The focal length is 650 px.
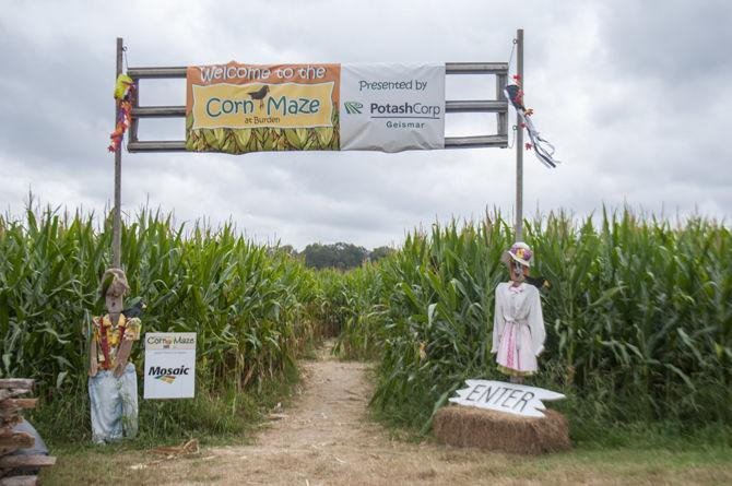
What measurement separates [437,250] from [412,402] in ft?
6.66

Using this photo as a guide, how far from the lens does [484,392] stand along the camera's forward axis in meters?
6.81

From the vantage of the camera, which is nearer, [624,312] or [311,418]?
[624,312]

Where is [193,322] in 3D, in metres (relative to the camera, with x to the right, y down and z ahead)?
(-2.10, 0.97, 7.96)

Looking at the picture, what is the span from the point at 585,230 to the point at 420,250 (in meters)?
2.33

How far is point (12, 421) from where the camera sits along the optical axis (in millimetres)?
5105

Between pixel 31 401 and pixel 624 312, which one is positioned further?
pixel 624 312

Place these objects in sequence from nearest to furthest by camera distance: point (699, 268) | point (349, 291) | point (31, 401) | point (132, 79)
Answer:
point (31, 401), point (699, 268), point (132, 79), point (349, 291)

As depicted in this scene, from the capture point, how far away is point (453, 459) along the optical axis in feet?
19.7

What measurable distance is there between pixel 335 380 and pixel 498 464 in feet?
22.2

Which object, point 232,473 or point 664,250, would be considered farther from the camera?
point 664,250

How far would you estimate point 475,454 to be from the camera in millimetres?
6047

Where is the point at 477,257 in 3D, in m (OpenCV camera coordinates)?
(1.33, 0.17, 7.76)

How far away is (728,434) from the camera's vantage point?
5910 millimetres

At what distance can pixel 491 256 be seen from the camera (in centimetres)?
771

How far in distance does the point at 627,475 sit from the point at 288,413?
17.1 ft

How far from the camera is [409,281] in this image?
9156mm

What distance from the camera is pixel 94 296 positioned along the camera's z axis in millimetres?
7254

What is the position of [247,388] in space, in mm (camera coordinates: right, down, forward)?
(-1719, 2107, 9445)

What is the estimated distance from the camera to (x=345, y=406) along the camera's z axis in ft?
32.1

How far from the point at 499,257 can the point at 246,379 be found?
4.01 metres

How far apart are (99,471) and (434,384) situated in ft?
12.2

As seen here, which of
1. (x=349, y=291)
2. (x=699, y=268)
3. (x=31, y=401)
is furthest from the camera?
(x=349, y=291)
